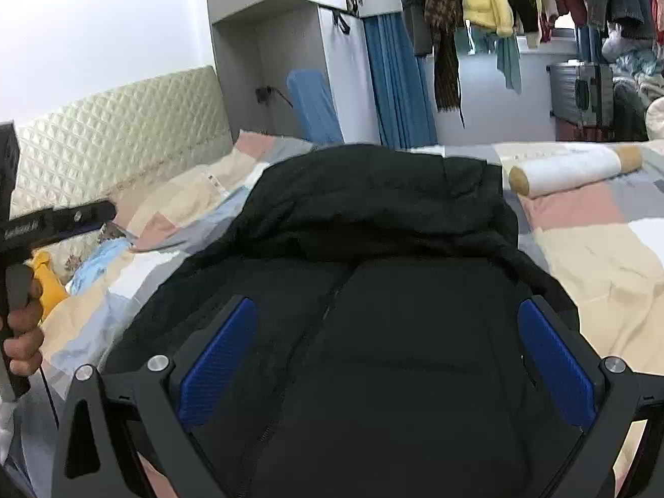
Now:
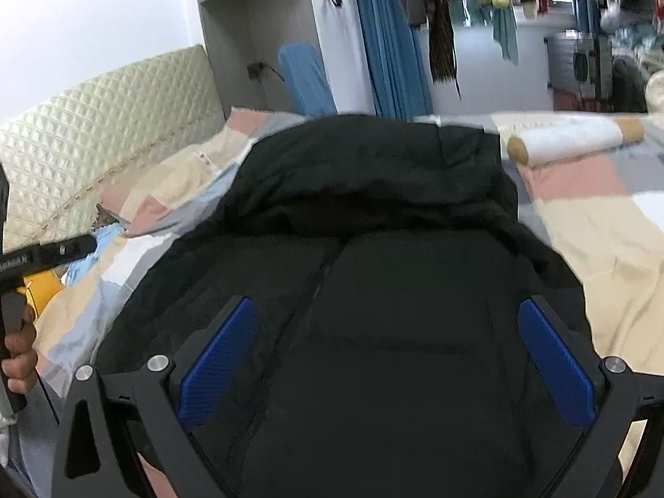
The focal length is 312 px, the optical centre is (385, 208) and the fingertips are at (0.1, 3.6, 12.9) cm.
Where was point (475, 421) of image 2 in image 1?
[476, 431]
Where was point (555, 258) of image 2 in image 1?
[553, 284]
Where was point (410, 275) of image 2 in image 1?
[416, 299]
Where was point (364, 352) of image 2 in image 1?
[373, 369]
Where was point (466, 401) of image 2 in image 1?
[468, 414]
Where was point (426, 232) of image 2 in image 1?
[431, 259]
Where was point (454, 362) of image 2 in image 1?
[457, 379]
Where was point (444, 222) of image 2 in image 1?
[448, 250]
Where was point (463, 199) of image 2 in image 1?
[467, 229]
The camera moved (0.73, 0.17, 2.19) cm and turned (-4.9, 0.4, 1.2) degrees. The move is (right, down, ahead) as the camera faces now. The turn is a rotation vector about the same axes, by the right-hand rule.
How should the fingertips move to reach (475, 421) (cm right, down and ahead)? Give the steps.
Same point in image 1: (476, 431)
Lens distortion: too large to triangulate
Depth by eye: about 16.8 cm
Right of the camera: about 6.0 cm
Down from the camera: about 14.3 cm
From the fingertips = (right, down, depth) - fingertips = (6.0, 14.3, 16.8) - (0.1, 3.6, 12.9) = (5.9, 10.7, 3.9) cm
Between the fingers? no
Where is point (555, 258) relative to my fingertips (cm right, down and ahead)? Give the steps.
Same point in image 1: (553, 284)
Lens distortion: too large to triangulate
Depth by eye: about 27.6 cm
Right of the camera: about 17.0 cm
Down from the camera: about 5.0 cm
From the fingertips = (right, down, depth) - fingertips = (17.0, 5.0, 27.6) - (0.1, 3.6, 12.9) = (16.9, 1.4, 14.7) cm
Between the fingers? no
